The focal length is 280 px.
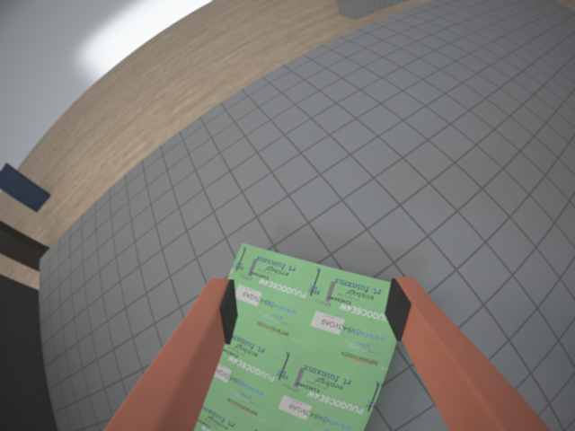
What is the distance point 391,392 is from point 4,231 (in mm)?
2002

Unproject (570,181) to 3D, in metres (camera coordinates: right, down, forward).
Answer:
(0.303, -0.036, 0.186)

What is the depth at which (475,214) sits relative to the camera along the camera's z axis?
0.699ft

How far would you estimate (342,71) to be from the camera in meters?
0.354

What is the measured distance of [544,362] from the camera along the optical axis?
0.442 ft

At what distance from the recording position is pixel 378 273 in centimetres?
22.0

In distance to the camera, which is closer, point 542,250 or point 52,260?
point 542,250

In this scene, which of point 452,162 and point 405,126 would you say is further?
point 405,126

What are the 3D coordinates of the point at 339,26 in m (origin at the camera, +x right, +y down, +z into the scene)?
(0.378, -1.383, 1.681)

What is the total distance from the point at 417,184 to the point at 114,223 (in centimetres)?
39.7

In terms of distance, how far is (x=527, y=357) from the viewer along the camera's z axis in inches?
5.64

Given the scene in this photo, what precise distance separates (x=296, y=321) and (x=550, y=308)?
22.2 cm

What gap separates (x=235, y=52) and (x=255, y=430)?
229.4cm

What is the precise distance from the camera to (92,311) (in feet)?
0.969

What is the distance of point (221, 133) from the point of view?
0.364 metres

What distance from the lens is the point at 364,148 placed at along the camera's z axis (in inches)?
11.09

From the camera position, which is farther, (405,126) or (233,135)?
(233,135)

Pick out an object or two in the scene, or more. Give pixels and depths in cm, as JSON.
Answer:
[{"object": "book", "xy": [299, 348], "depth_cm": 17.8}]
